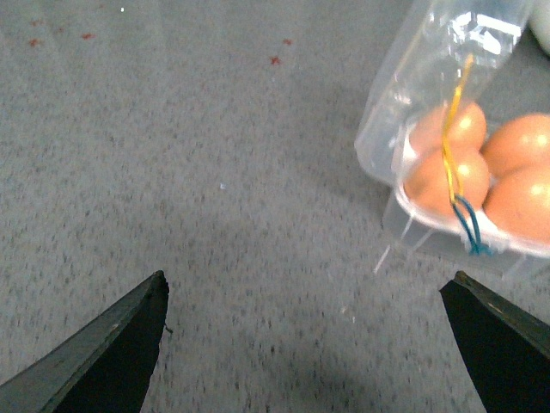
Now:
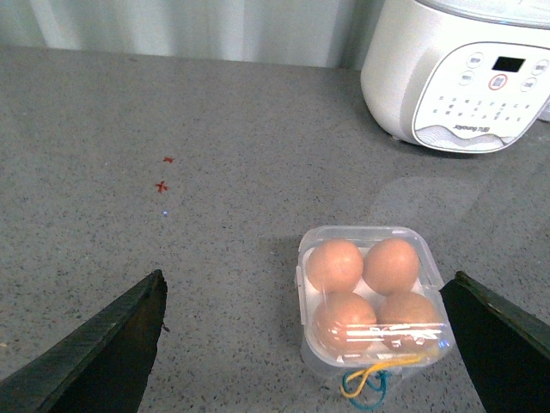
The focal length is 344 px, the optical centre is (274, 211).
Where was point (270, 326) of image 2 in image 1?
[354, 190]
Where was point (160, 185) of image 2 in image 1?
[274, 59]
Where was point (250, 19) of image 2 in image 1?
out of view
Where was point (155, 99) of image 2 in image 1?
out of view
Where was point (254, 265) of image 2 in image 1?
[352, 138]
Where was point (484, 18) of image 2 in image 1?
out of view
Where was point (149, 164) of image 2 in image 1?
[268, 42]
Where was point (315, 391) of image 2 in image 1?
[389, 258]
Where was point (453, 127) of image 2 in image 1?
out of view
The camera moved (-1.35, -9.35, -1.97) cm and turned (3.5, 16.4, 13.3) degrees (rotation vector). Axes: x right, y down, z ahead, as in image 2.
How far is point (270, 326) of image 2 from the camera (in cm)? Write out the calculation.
Match in image 1: (354, 190)
Lens distortion: small
With the camera's turn undone = (354, 190) rotated by (-3.5, -16.4, -13.3) degrees = (251, 205)
Shift in y = 205 - 326 = -121 px
Pixels from centre = 205 - 211 = -6 px
Depth = (focal length * move down - pixels from centre * move ahead) / shift = (344 * (-9.35) - (-6) * (-1.97)) / (-121) = (-3216.4 - 11.82) / (-121) = -3228.22 / (-121) = 26.7 cm
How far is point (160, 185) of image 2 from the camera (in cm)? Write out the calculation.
Match in image 1: (274, 59)
Lens distortion: small
With the camera's turn undone = (274, 59) rotated by (-3.5, -16.4, -13.3) degrees = (140, 92)
Shift in y = 92 - 185 = -93 px
Pixels from centre = 92 - 211 = -119 px
Depth = (focal length * move down - pixels from centre * move ahead) / shift = (344 * (-9.35) - (-119) * (-1.97)) / (-93) = (-3216.4 - 234.43) / (-93) = -3450.83 / (-93) = 37.1 cm
